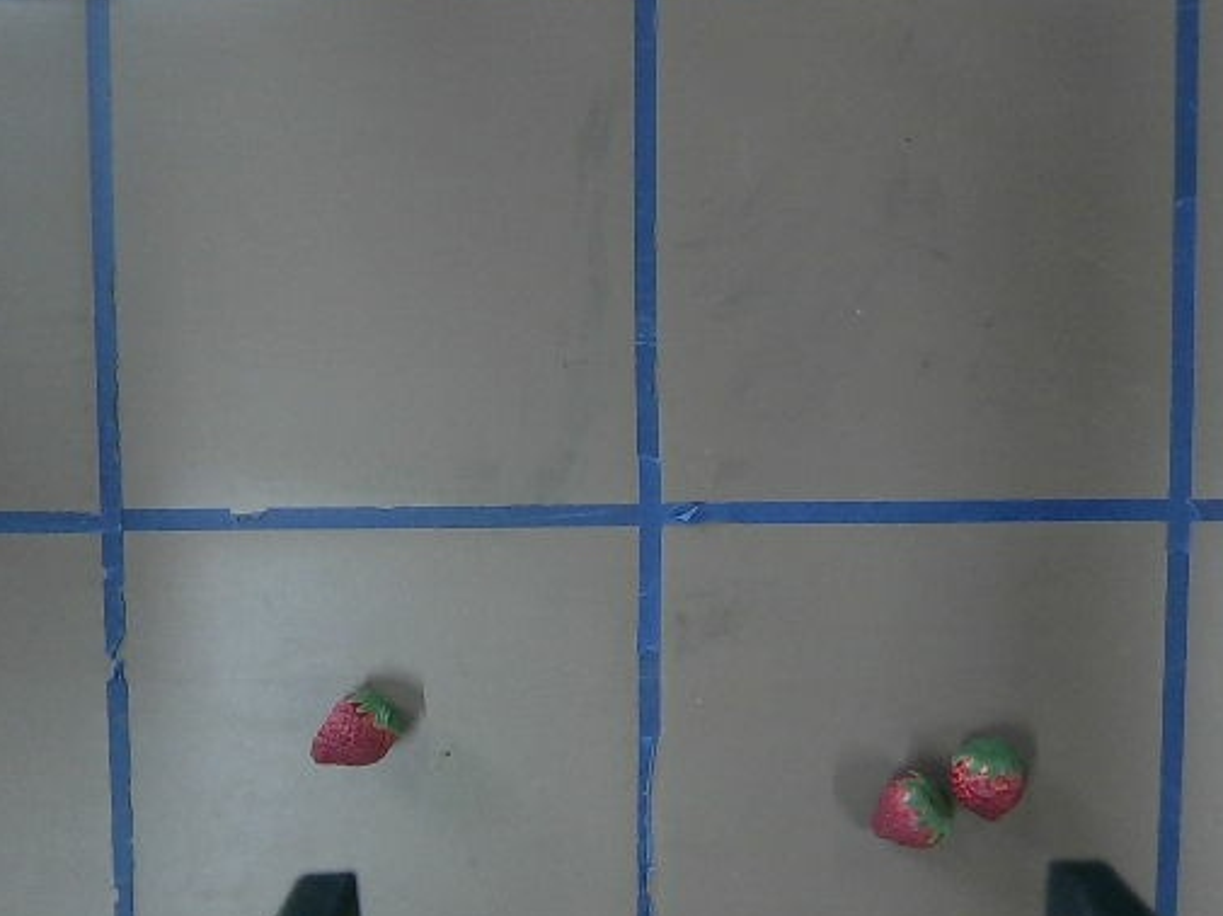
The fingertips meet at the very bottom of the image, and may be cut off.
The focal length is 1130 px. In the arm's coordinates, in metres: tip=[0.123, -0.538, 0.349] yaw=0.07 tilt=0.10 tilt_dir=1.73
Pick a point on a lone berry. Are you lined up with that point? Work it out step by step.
Lone berry: pixel (359, 728)
Going straight down, the gripper lands at: (655, 613)
Error right in the picture ≈ -0.128 m
Error up in the picture ≈ -0.044 m
Picture right, in the arm's axes = (cos(yaw), sin(yaw)) = (cos(0.07), sin(0.07)) = (0.998, 0.070)
Picture up, in the arm's axes = (-sin(yaw), cos(yaw)) = (-0.070, 0.998)
Move = error right * picture right + error up * picture up = -0.128 * (0.998, 0.070) + (-0.044) * (-0.070, 0.998) = (-0.125, -0.053) m
Target = tip + move = (0.123, -0.538) + (-0.125, -0.053) = (-0.002, -0.591) m
Distance to move = sqrt((-0.125)^2 + (-0.053)^2) = 0.136 m
Lined up (within 0.02 m)? 0.136 >= 0.02, so no
